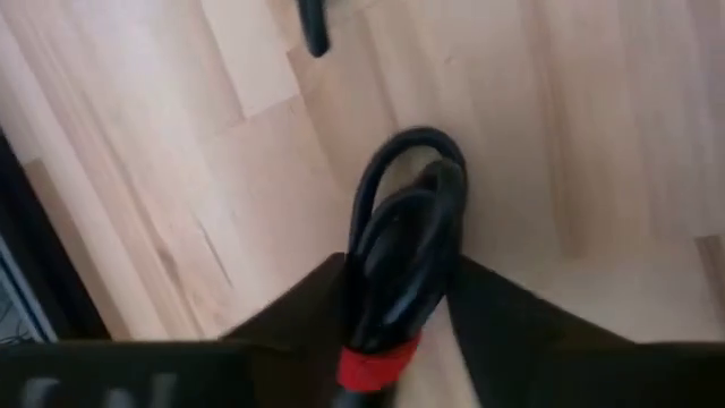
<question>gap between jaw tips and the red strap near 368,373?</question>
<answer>Something like 2.9 centimeters.</answer>
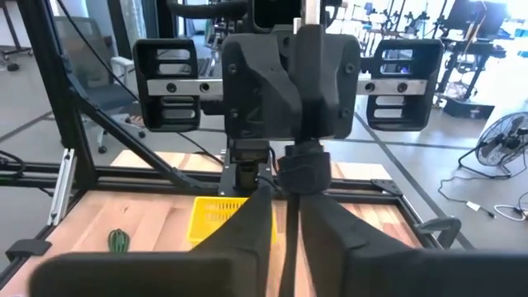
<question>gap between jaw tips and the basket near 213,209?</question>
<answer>Something like 44.2 centimeters.</answer>
